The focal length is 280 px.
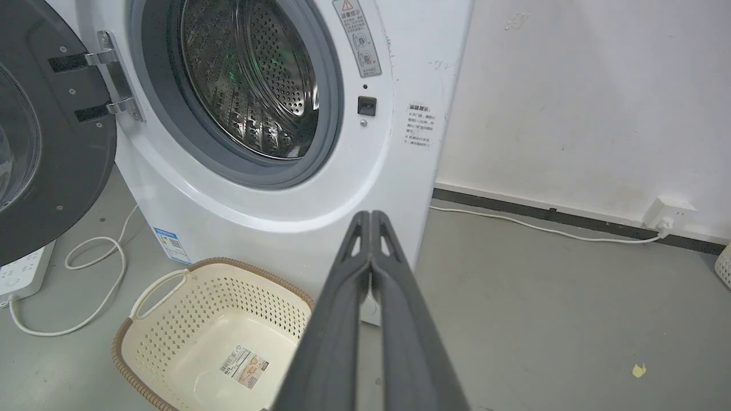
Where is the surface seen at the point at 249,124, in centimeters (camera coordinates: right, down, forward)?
(-21.1, -14.7, 51.3)

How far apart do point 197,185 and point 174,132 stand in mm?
108

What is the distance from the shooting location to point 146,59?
406 mm

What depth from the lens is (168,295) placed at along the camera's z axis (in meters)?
0.513

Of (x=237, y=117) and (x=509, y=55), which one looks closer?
(x=237, y=117)

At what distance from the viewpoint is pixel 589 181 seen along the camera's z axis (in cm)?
79.5

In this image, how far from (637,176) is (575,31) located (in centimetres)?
44.3

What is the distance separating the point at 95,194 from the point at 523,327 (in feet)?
2.935

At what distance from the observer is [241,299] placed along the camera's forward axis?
61.0 cm

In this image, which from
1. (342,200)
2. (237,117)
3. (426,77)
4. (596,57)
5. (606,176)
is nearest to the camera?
(426,77)

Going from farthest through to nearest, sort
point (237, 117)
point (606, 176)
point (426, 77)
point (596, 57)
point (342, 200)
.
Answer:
point (606, 176)
point (596, 57)
point (237, 117)
point (342, 200)
point (426, 77)

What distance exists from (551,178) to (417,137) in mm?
710

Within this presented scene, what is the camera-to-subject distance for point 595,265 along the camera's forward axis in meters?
0.766

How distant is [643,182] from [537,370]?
0.622 m

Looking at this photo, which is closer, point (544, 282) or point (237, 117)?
point (237, 117)

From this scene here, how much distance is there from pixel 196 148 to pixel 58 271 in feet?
2.117

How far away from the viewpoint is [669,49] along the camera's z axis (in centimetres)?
57.7

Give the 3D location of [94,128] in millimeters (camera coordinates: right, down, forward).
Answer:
(-424, -119, 423)

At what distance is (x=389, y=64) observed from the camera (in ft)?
0.970

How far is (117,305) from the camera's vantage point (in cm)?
64.1

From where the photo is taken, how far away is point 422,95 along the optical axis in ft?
0.968

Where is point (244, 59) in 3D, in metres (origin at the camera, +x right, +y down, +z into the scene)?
(-0.193, -0.233, 0.445)

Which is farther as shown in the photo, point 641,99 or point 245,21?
point 641,99
